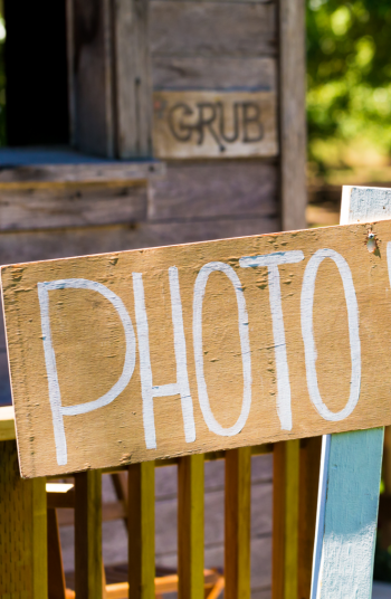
**Distance of the wooden sign at (215, 124) relative to the rustic wooden post at (141, 531)?**
Just about 1.63 metres.

**How wide is the vertical wooden beam at (285, 520), so I know how far to open the claw?**
Something like 0.05 metres.

**What depth does the camera see the wooden sign at (215, 124) at?**
3.16 metres or so.

